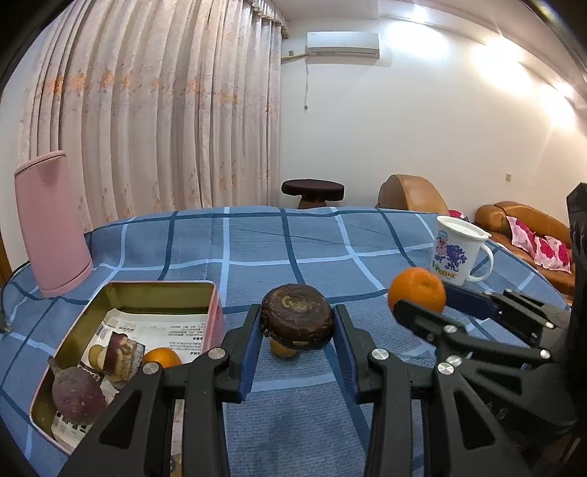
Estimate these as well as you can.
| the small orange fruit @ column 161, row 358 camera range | 13.8 cm |
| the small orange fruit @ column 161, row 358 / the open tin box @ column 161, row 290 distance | 9.4 cm |
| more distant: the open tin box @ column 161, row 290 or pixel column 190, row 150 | Pixel column 190, row 150 |
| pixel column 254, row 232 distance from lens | 38.0 cm |
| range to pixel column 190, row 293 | 21.7 cm |
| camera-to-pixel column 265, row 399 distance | 15.0 cm |
